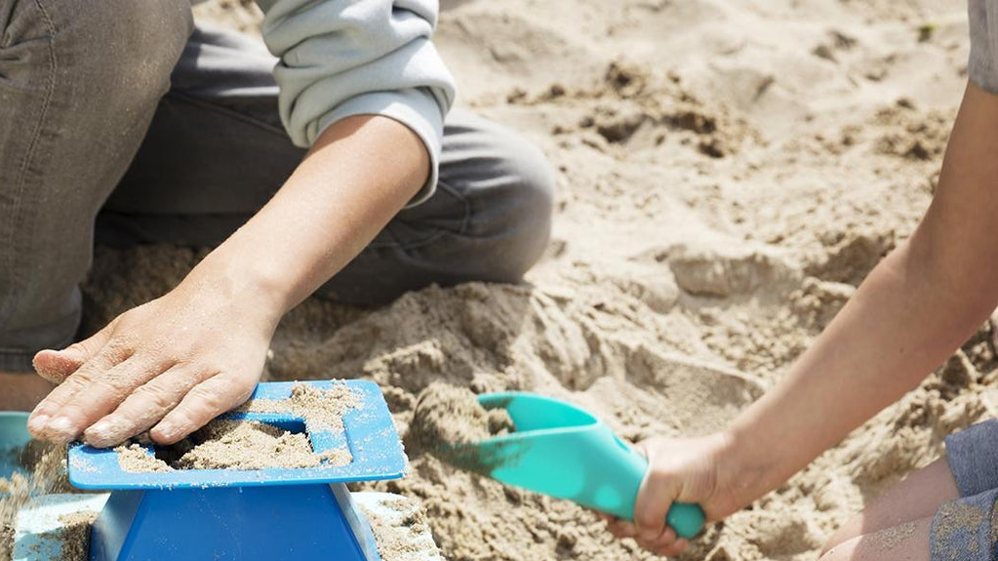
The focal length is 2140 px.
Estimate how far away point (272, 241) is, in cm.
97.7
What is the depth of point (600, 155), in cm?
148.1
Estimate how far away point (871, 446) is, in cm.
119.9
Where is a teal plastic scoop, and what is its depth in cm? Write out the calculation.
Pixel: (566, 458)
Edges: (444, 446), (703, 514)
Span in pixels = √((703 - 444)² + (514 - 446)²) = 268 px
Physical span ≈ 13.7 cm
Distance from the camera = focal length · physical span / span in pixels = 2140 · 13.7 / 268 = 109.4 cm
